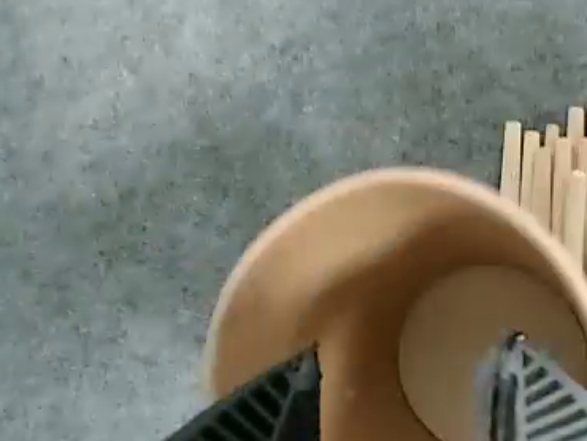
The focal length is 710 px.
[request] Check which of the point at (253,414) and the point at (227,249) is farther from the camera.
[reply] point at (227,249)
[request] Depth of the point at (156,167) from the viewer? (Unit: centimeters) Leave out the unit.
[reply] 23.0
[request] Kindly provide the distance between the point at (227,249) and the point at (88,229). (Unit: centimeters) Leave out the unit.
[reply] 4.7
[request] need distance the point at (253,414) to the point at (156,167)
(Unit: centimeters) Leave out the unit.
[reply] 13.1
[request] What's the z-distance of the point at (203,164) from the camera? (Unit: centimeters) Leave out the unit.
[reply] 22.6
[request] How far does the point at (7,227) lie from the point of view of this shot? (Unit: centimeters) Leave out the unit.
[reply] 24.2
[request] Give the 3D distance separating the point at (203,164) and the point at (283,157). (Unit: centimeters) Leave out the unit.
[reply] 2.5
[request] Give me the range from the camera to the point at (283,157). (Unit: centimeters) Leave out the unit.
[reply] 21.9
